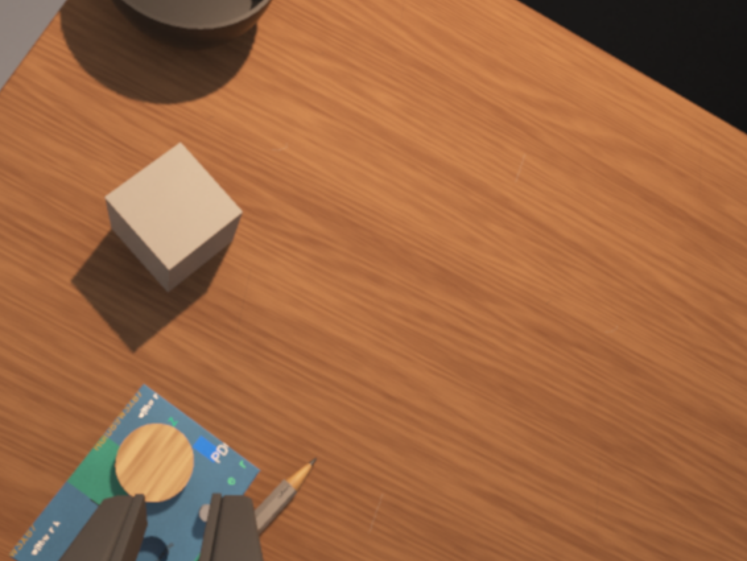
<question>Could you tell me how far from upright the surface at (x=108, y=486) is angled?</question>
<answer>Approx. 90 deg.</answer>
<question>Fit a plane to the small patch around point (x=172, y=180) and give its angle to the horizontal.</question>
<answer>Approx. 0 deg.</answer>
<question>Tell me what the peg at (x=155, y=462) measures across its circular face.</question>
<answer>Approx. 3.0cm.</answer>
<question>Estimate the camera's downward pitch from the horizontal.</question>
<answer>Approx. 67 deg.</answer>
